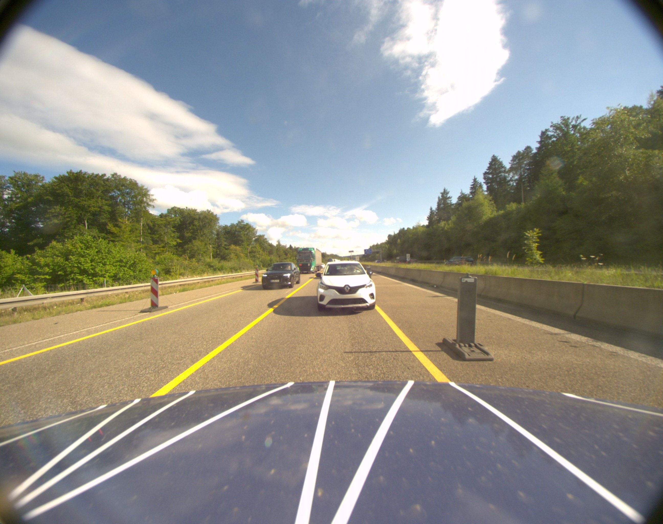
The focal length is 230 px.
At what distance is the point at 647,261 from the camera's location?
20466 millimetres

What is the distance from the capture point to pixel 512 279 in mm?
7745

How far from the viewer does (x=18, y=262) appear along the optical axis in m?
17.7

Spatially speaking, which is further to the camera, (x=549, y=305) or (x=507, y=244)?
(x=507, y=244)

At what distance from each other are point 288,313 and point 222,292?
8.54m

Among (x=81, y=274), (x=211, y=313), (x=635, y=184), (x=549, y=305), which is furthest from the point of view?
(x=635, y=184)

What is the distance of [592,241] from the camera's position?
80.7 ft

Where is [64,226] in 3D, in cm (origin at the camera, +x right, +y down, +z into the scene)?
(-5368, -759, 4658)

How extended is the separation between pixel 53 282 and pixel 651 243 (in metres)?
47.5

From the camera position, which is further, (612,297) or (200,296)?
(200,296)

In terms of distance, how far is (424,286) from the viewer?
13.4m

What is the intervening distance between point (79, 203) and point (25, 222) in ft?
44.8

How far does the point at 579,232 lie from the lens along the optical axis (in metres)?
26.6

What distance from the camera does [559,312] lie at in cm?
579

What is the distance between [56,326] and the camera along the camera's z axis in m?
7.06

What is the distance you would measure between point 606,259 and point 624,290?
28.5 meters

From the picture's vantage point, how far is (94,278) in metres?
16.9

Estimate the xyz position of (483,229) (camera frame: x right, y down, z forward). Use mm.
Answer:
(29209, -6887, 45250)

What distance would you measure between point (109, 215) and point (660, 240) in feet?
279

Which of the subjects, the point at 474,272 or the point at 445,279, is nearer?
the point at 474,272

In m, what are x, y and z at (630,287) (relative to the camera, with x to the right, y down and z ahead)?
(6.51, 0.50, 5.09)

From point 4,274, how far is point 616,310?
31.2 meters

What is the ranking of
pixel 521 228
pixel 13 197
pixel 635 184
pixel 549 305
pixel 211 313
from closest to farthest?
pixel 549 305, pixel 211 313, pixel 635 184, pixel 521 228, pixel 13 197
